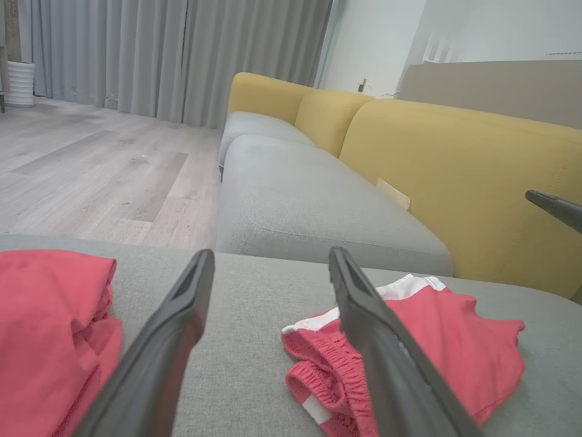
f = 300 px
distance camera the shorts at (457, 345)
0.301m
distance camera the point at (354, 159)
1.494m
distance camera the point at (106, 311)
0.235m
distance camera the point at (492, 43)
1.556m
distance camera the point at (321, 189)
0.846m
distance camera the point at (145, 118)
3.192m
